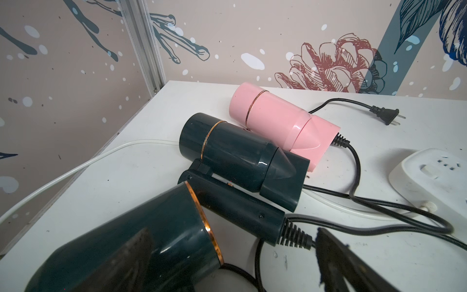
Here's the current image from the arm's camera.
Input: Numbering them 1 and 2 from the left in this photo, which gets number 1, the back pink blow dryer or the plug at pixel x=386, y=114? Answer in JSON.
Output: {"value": "the back pink blow dryer"}
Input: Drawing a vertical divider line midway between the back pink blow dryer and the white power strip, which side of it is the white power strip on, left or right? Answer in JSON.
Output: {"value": "right"}
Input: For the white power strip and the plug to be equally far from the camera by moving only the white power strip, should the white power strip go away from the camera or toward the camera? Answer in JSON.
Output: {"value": "away from the camera"}
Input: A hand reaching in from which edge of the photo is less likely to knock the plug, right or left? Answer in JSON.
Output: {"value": "left"}
